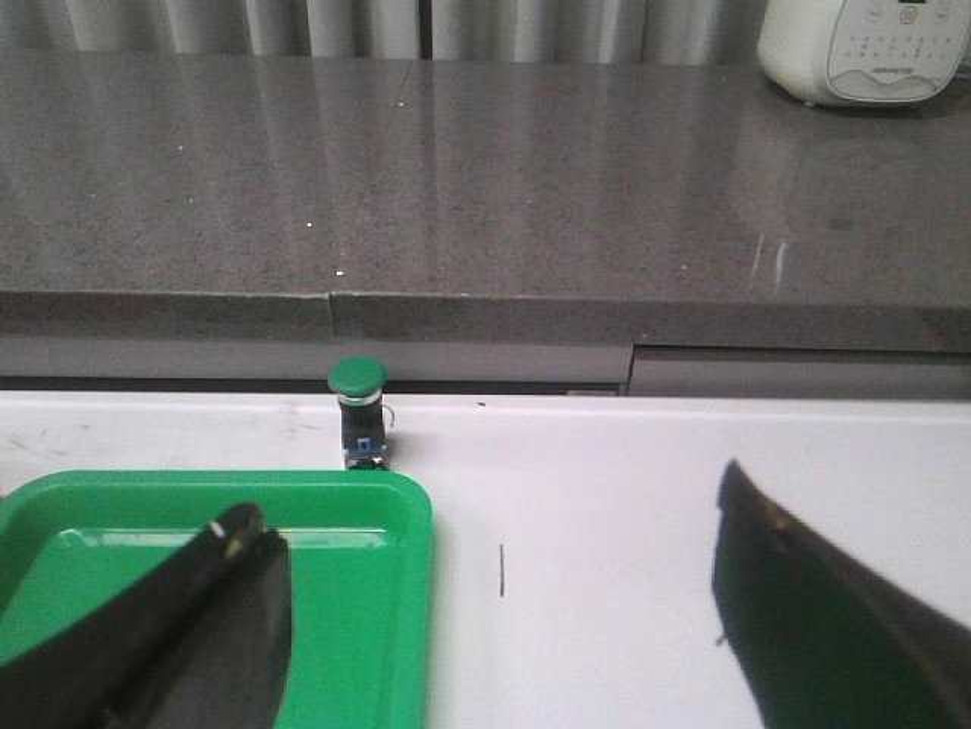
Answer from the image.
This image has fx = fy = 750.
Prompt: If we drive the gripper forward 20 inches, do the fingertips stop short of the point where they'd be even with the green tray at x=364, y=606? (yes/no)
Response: no

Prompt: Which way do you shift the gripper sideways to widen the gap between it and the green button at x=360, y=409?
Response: right

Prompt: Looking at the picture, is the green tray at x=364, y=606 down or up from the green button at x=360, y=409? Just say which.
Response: down

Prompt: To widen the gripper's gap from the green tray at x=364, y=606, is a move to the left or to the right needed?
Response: right

